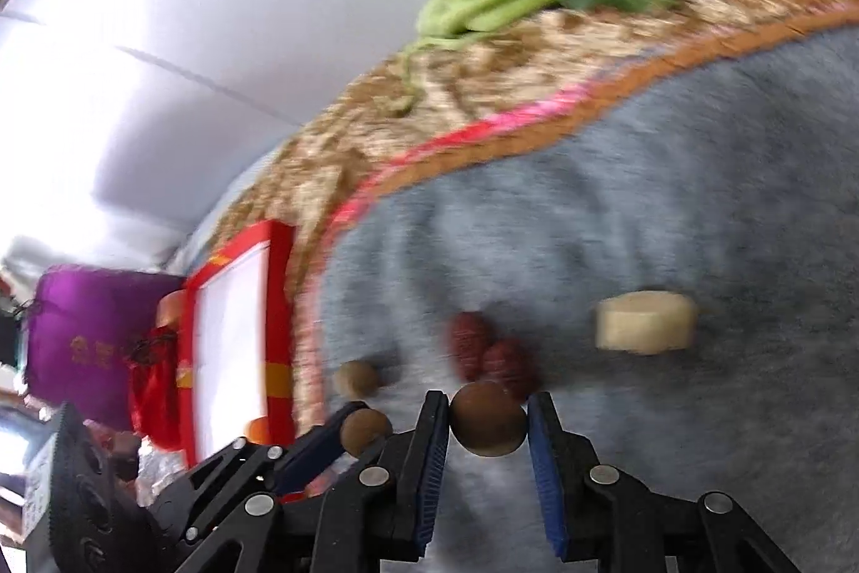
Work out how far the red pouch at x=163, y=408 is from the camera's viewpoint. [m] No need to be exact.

0.35 m

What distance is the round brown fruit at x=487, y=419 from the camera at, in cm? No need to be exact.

11 cm

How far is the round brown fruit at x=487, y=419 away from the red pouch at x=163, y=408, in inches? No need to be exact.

19 in

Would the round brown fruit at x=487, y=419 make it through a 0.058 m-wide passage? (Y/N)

Y

